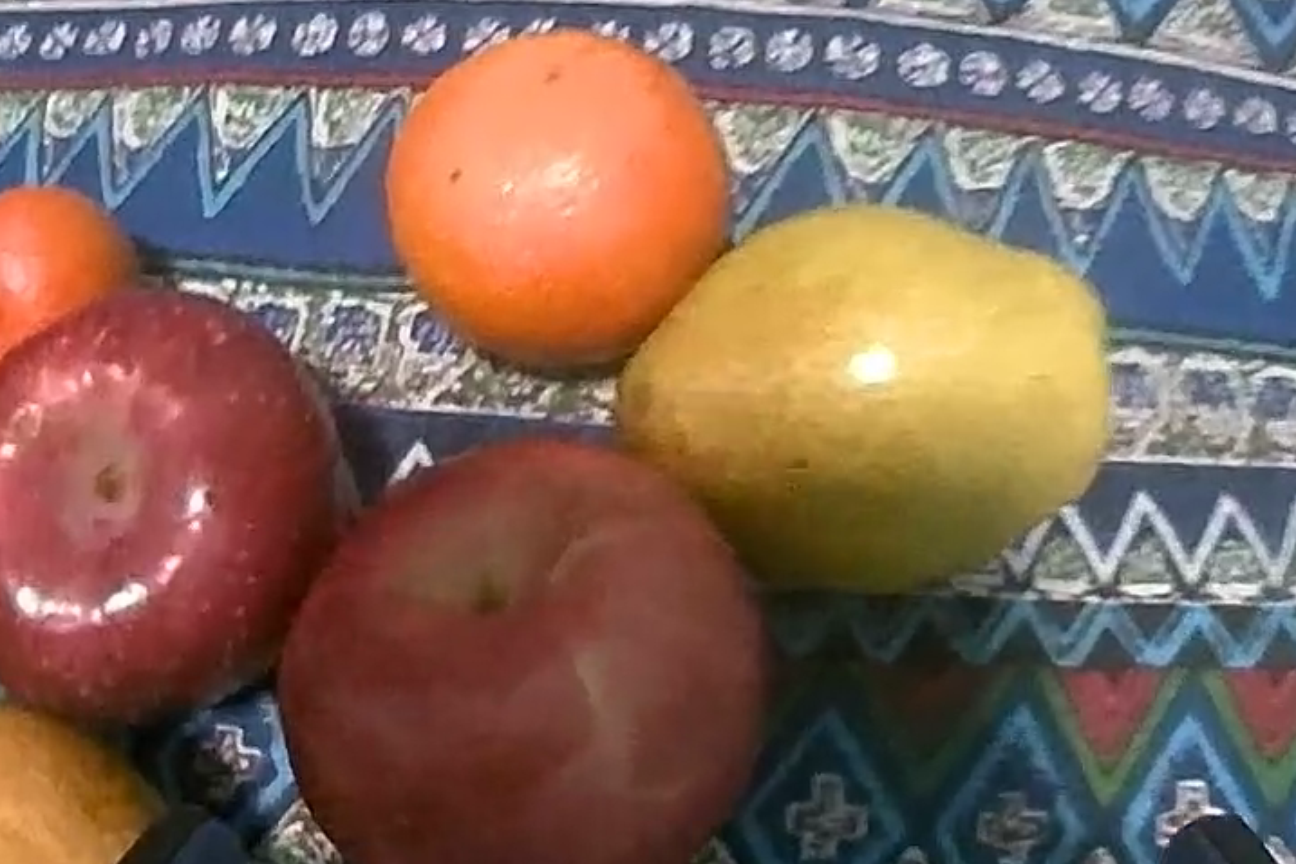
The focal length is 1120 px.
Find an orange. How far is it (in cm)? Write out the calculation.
Position in the image: (557, 197)
Opposite edges: (439, 317), (669, 67)
Apparent size = sqrt((669 - 439)^2 + (317 - 67)^2) = 340 px
Physical size ≈ 5.8 cm
Depth = focal length * physical size / apparent size = 1120 * 5.8 / 340 = 19.1 cm
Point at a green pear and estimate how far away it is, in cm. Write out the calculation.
Position in the image: (870, 396)
Opposite edges: (739, 246), (1023, 534)
Apparent size = sqrt((1023 - 739)^2 + (534 - 246)^2) = 404 px
Physical size ≈ 6.4 cm
Depth = focal length * physical size / apparent size = 1120 * 6.4 / 404 = 17.7 cm
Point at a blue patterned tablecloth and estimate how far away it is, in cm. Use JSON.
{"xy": [1295, 469], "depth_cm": 21.1}
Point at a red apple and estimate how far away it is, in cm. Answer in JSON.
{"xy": [526, 685], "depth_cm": 13.7}
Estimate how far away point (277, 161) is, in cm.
22.8
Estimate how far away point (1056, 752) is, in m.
0.20
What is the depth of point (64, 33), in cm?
23.3
